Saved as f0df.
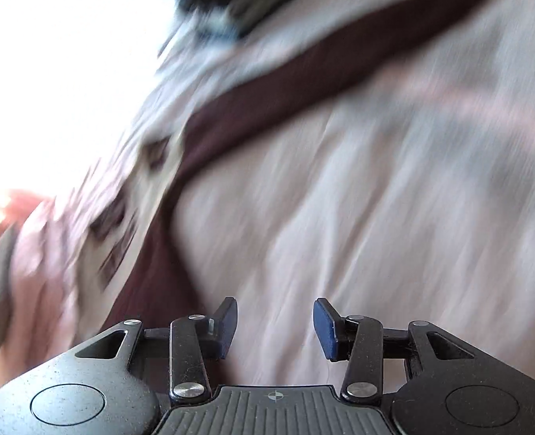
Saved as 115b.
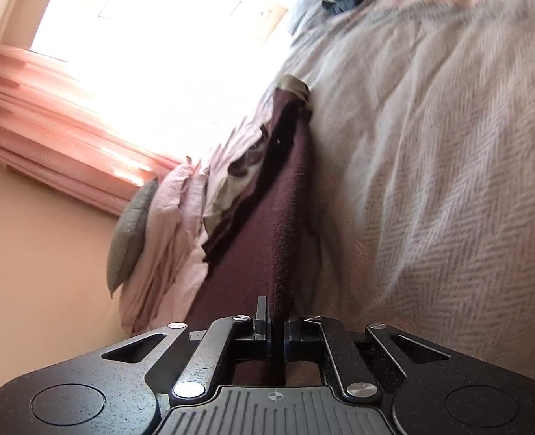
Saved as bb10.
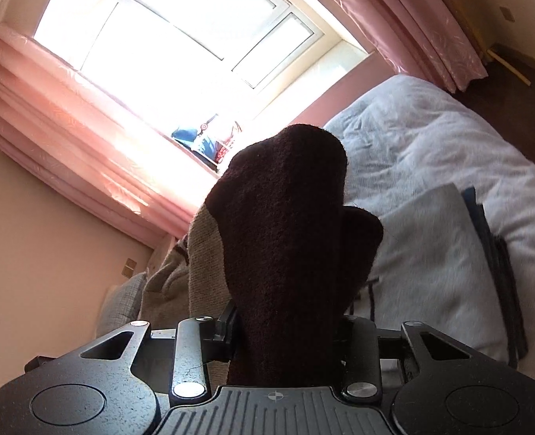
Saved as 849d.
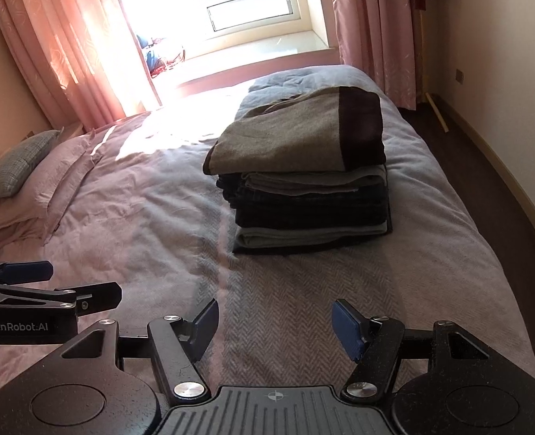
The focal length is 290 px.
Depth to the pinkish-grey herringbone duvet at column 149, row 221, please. The depth is 29.3 inches.
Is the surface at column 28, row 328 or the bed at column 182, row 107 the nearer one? Going with the surface at column 28, row 328.
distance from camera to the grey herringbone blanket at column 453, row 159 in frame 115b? 6.0 inches or so.
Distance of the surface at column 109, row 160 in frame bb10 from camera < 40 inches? No
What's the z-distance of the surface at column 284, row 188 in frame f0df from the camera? About 9.3 inches.
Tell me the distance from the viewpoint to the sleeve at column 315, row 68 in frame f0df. 10.4 inches, roughly.
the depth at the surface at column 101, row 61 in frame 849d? Around 56.0 inches.
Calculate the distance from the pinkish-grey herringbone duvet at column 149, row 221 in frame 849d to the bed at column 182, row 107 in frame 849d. Straight line: 26.8 inches.
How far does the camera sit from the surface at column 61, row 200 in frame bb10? Close to 75.4 inches.
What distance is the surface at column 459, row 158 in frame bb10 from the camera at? The camera is 19.8 inches from the surface at column 459, row 158 in frame bb10.
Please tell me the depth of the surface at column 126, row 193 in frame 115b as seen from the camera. 80.2 inches or so.
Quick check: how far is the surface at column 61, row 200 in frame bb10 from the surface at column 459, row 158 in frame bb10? Around 95.9 inches.
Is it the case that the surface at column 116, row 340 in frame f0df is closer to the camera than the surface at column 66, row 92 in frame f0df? Yes
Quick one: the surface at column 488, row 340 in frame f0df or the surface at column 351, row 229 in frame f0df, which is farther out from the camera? The surface at column 351, row 229 in frame f0df, I'd say.
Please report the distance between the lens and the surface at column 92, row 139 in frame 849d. The surface at column 92, row 139 in frame 849d sits about 46.4 inches away.
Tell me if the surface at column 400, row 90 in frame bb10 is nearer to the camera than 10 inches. No
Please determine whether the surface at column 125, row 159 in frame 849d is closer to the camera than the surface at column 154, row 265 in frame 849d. No
